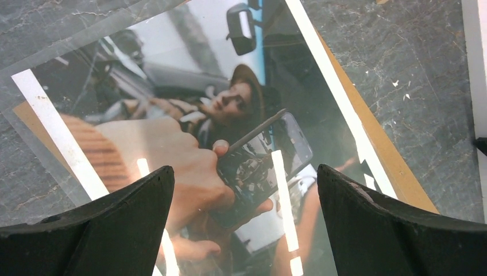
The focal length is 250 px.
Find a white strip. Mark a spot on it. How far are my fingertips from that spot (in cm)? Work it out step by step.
Where the fingertips would meet: at (244, 169), depth ≈ 14.9 cm
White strip: at (24, 79), depth ≈ 22.7 cm
Ahead = object depth − fingertip depth = 22.7 − 14.9 = 7.8 cm
Right of the fingertips ≈ -20.4 cm
Down from the fingertips ≈ -7.4 cm
Straight-line distance = √(ahead² + right² + down²) = √(7.8² + (-20.4)² + (-7.4)²) = 23.1 cm
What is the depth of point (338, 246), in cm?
11.4
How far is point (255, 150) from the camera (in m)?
0.276
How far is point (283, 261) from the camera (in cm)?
28.1
